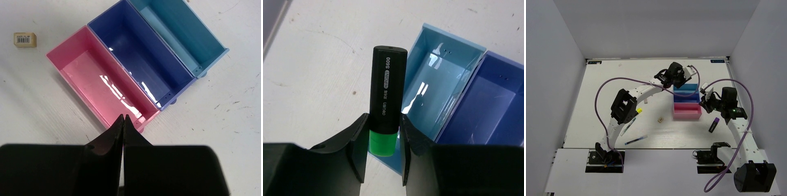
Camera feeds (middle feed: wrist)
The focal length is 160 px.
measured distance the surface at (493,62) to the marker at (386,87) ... 13.0 cm
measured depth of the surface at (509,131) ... 19.0 cm
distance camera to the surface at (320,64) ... 29.7 cm
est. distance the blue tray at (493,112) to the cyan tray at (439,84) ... 8.4 cm
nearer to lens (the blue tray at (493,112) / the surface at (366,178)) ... The blue tray at (493,112)
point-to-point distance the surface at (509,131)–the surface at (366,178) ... 21.6 cm
